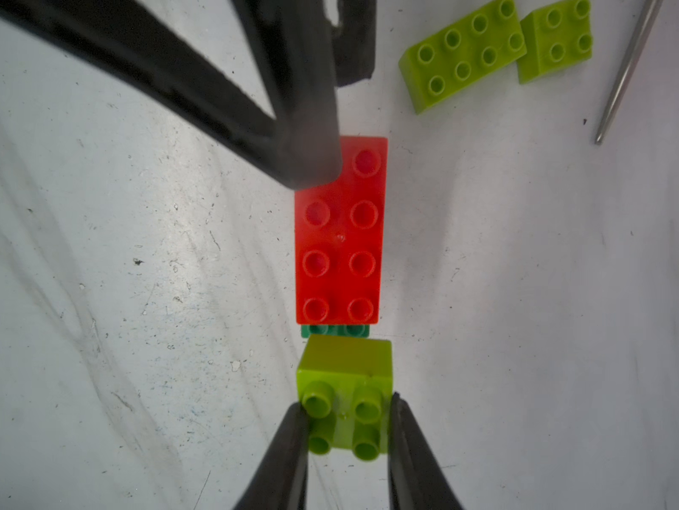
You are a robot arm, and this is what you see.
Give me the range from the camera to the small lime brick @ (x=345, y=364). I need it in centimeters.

It's 9.3 cm away.

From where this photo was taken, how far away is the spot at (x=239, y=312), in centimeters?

Looks like 20.7 cm.

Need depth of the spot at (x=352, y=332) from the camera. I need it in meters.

About 0.120 m.

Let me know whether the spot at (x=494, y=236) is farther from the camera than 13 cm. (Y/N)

Y

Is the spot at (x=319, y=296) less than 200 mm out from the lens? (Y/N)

Y

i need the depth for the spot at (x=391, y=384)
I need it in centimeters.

The depth is 9.0 cm.

